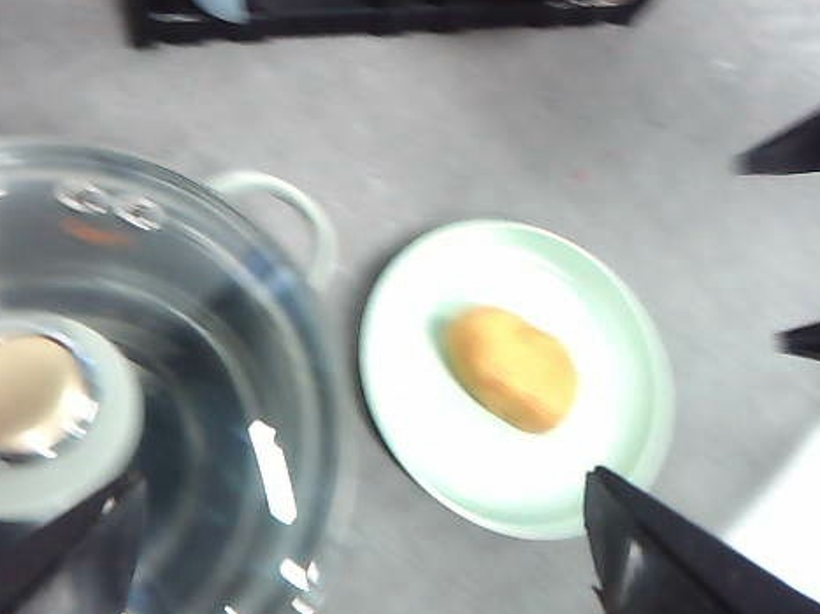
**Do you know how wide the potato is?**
6 cm

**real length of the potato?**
9 cm

